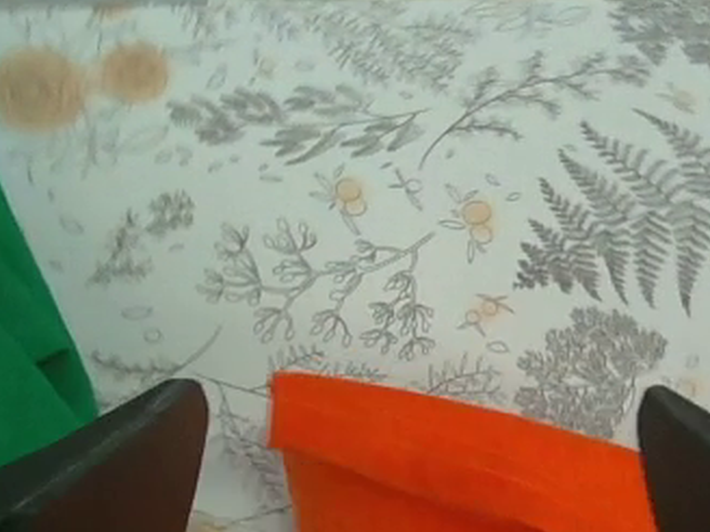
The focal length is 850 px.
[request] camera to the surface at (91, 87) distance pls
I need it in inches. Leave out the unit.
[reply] 14.6
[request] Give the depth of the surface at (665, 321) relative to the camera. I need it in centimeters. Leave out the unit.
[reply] 37.1
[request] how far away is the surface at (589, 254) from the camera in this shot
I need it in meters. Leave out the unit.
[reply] 0.376
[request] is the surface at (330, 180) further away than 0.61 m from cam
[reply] no
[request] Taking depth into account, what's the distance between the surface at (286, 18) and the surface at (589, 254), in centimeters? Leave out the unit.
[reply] 17.3
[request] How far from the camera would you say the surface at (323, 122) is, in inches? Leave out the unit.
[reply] 14.9
